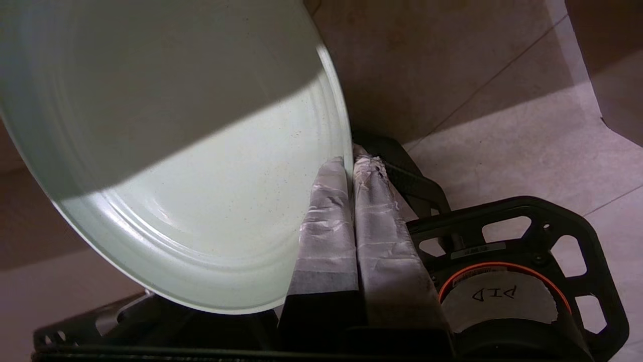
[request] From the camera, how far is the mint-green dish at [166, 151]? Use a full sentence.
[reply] The z-distance from the camera to the mint-green dish at [166, 151] is 18.6 centimeters.
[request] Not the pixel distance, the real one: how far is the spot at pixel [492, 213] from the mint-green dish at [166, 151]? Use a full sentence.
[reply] The distance of the spot at pixel [492, 213] from the mint-green dish at [166, 151] is about 24.0 centimeters.
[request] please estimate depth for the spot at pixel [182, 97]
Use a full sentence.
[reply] Relative to the camera, the spot at pixel [182, 97] sits at a depth of 16.9 centimeters.
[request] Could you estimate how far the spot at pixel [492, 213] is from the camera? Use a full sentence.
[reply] Relative to the camera, the spot at pixel [492, 213] sits at a depth of 25.7 centimeters.
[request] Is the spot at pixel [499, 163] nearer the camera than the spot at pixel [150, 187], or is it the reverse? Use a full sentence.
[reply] Of the two, the spot at pixel [499, 163] and the spot at pixel [150, 187], the one nearest the camera is the spot at pixel [150, 187].
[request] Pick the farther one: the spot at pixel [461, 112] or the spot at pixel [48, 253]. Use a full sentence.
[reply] As for the spot at pixel [461, 112] and the spot at pixel [48, 253], the farther away is the spot at pixel [48, 253].
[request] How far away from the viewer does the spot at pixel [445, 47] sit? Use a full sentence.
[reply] From the viewpoint of this photo, the spot at pixel [445, 47] is 59.2 centimeters away.
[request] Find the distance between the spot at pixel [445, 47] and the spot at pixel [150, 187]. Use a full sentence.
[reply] distance from the spot at pixel [445, 47] to the spot at pixel [150, 187] is roughly 57.6 centimeters
